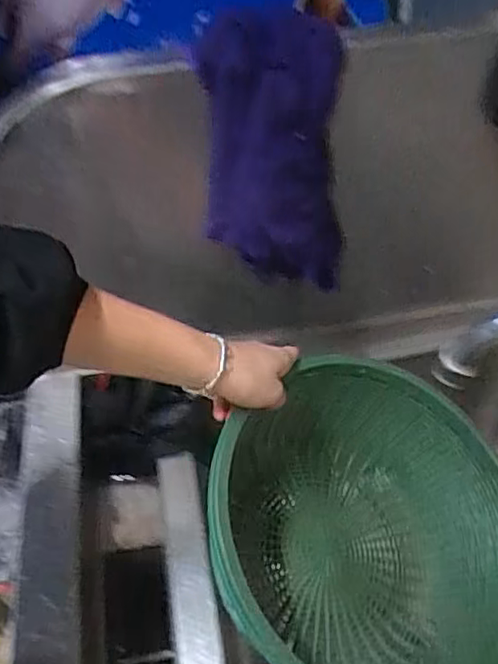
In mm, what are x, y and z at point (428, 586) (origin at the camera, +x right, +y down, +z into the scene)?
(177, 251, 592)

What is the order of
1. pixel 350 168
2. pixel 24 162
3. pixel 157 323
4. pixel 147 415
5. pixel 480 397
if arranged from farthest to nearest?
pixel 480 397 → pixel 147 415 → pixel 350 168 → pixel 24 162 → pixel 157 323

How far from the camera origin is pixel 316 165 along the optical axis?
0.51 meters

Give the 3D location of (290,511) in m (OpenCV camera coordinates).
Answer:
(0.041, 0.178, 0.600)

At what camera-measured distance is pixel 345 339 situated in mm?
694

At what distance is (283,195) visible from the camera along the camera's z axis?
53.3 centimetres

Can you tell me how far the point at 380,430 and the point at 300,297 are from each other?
15.8 centimetres

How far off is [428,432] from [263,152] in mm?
311

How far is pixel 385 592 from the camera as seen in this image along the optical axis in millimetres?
584

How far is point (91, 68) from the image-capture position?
1.576ft

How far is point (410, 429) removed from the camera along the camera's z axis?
23.92 inches

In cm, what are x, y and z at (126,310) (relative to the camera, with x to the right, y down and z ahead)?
(-8.5, -1.4, 42.8)

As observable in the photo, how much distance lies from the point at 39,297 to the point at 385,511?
427mm

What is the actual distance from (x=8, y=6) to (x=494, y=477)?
168.4cm

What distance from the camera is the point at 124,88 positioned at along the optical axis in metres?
0.48

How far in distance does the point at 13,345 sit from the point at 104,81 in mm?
224

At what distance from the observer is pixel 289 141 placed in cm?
49.4

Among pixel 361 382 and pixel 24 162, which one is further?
pixel 361 382

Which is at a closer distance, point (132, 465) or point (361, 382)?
point (361, 382)

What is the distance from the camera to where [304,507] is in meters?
0.61

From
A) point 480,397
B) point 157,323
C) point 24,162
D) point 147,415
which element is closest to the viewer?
point 157,323

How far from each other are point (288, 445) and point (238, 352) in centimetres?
17.7

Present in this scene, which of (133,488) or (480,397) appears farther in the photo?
(480,397)
